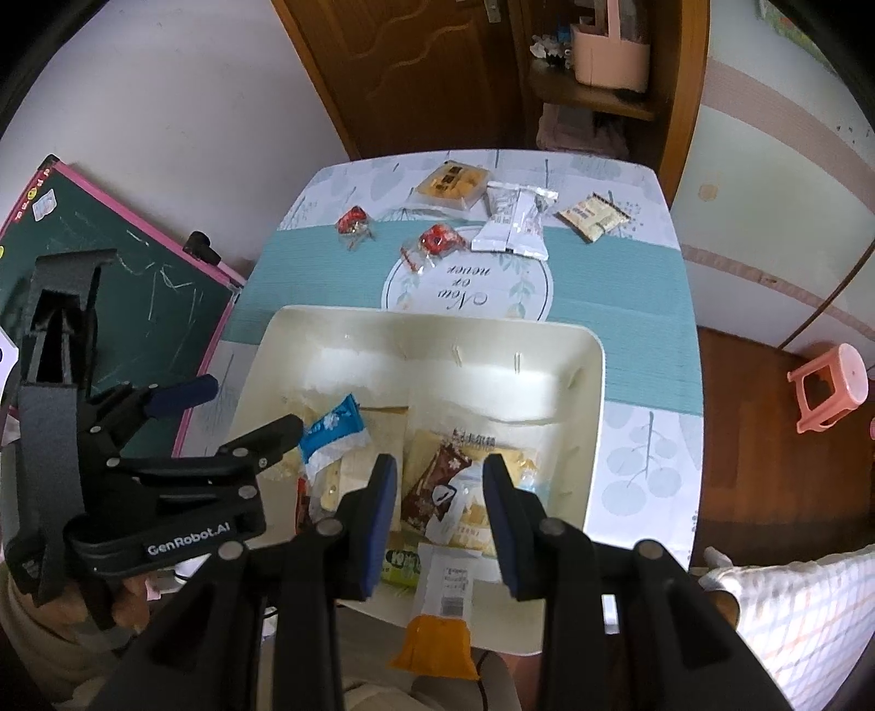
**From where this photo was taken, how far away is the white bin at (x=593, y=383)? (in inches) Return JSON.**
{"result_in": 9.4}

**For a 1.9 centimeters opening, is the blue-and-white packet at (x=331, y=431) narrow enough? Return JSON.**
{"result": false}

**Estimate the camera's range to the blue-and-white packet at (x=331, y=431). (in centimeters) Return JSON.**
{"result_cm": 27.3}

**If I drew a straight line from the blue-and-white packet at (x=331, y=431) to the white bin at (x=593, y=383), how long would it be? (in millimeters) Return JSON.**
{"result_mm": 218}

